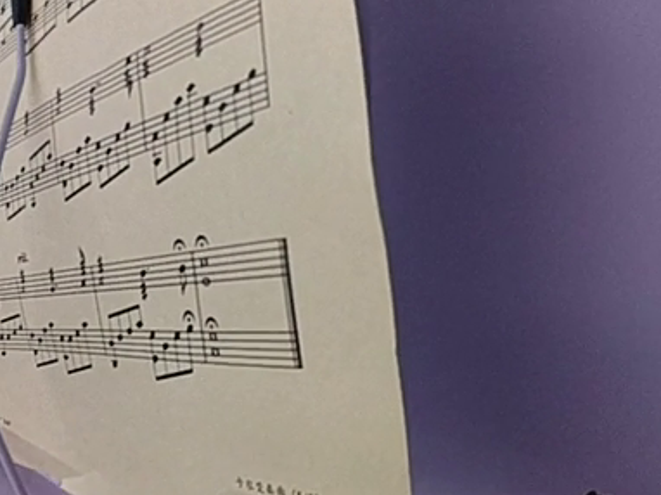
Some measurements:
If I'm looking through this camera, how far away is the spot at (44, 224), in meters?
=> 0.152 m
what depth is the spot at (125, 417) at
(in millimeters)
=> 134 mm
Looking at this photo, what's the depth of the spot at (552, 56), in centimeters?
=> 49.4 cm
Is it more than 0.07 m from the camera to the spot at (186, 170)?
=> yes
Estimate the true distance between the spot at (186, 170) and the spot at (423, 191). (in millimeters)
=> 498 mm
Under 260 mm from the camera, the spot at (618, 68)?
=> no
